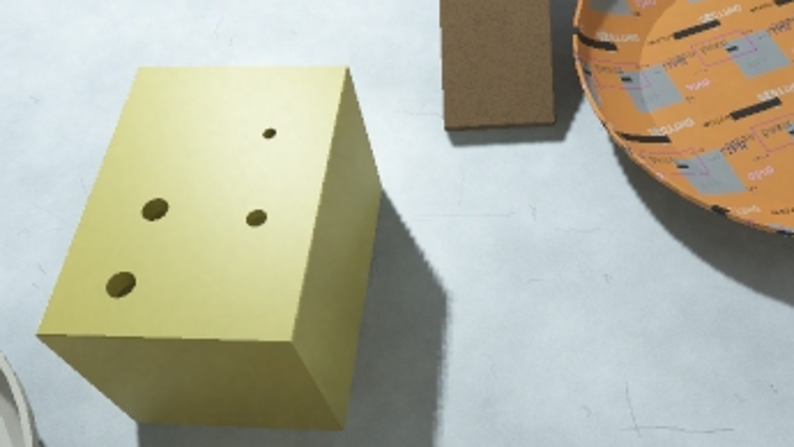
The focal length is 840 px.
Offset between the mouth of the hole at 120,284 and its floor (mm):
7
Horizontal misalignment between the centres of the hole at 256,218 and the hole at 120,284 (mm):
43
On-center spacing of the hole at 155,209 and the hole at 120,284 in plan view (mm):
27
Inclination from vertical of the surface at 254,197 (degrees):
90
